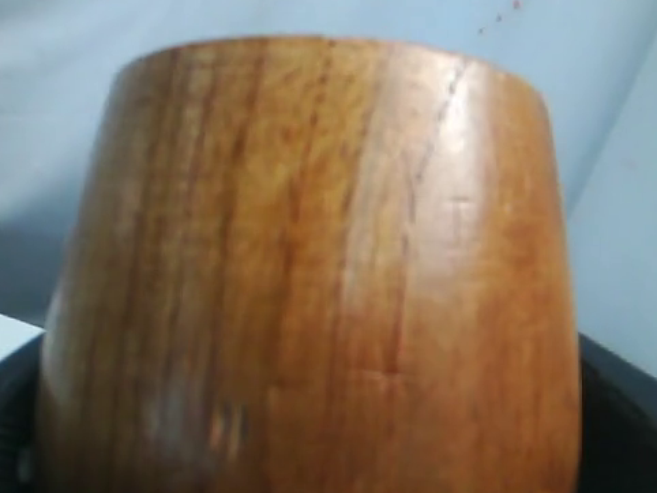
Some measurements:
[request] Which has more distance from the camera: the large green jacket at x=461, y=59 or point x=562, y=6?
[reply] I can't tell, because I don't see any large green jacket.
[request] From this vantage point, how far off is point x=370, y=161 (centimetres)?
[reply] 7.4 centimetres
